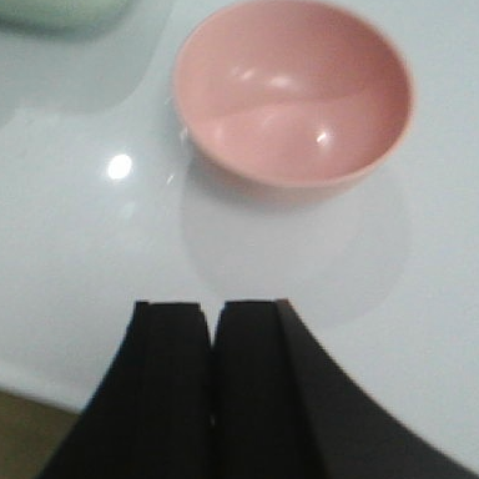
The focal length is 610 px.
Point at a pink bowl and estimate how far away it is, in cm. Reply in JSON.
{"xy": [295, 92], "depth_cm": 38.5}
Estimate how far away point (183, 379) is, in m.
0.087
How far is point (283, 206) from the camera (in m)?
0.367
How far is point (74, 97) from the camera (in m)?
0.404
